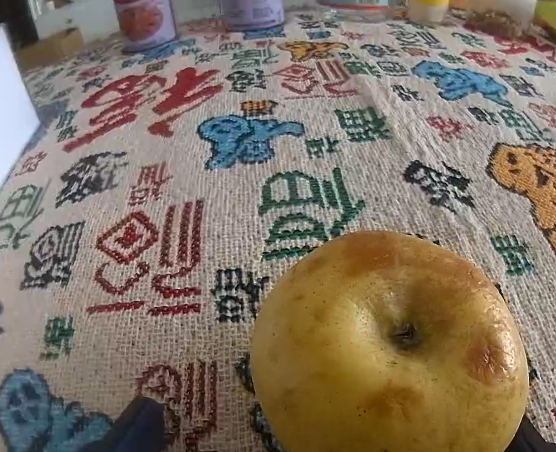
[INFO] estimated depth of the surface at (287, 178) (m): 0.181
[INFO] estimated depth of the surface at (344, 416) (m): 0.062
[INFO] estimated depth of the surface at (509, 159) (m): 0.184
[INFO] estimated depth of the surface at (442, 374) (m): 0.062
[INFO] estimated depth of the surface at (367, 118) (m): 0.217
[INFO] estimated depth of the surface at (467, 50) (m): 0.313
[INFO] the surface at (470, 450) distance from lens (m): 0.056
